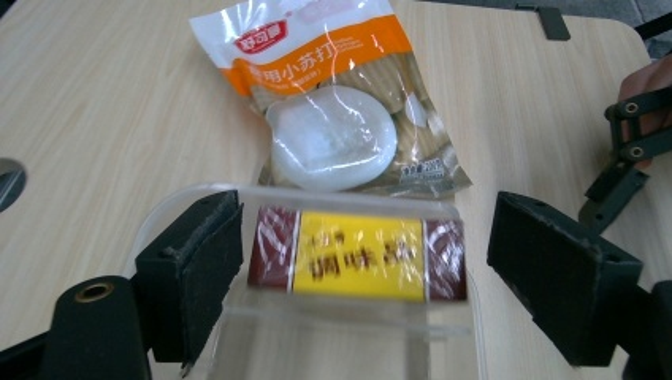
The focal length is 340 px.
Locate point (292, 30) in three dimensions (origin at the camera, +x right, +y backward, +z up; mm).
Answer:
(-32, -265, 123)

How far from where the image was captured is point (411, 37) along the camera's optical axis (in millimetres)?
319

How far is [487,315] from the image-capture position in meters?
0.208

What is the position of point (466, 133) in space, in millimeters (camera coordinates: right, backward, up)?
(104, -270, 44)

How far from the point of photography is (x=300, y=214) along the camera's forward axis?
0.099 metres

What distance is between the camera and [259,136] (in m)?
0.264

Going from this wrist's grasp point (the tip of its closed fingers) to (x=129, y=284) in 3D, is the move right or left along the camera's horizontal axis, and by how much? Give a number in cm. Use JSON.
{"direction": "left", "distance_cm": 4.9}

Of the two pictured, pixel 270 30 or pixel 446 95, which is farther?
pixel 446 95

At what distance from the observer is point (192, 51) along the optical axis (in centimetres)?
30.2

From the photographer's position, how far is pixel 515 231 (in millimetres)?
86

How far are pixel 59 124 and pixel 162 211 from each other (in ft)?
0.411

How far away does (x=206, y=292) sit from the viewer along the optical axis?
0.073 m

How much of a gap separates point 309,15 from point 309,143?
0.118 meters

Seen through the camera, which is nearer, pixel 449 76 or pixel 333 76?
pixel 333 76

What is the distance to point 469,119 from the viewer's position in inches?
10.89

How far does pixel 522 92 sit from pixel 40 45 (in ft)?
1.385

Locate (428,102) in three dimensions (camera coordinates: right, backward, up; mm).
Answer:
(70, -256, 65)

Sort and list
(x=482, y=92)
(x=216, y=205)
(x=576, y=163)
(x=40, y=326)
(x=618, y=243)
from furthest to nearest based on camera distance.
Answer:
1. (x=482, y=92)
2. (x=576, y=163)
3. (x=618, y=243)
4. (x=40, y=326)
5. (x=216, y=205)

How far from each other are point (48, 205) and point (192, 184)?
9.7 cm

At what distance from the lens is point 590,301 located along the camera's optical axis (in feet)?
0.216

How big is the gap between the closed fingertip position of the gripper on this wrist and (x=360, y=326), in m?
0.116

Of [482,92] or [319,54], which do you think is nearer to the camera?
[319,54]

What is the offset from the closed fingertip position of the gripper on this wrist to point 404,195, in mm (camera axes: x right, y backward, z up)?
(38, -123, 2)

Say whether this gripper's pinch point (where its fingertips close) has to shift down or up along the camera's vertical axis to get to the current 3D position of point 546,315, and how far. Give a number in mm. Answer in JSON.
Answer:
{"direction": "down", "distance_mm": 22}

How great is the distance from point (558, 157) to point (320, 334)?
22.1 cm

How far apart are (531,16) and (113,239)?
1.365 feet

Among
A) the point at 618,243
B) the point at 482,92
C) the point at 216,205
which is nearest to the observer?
the point at 216,205
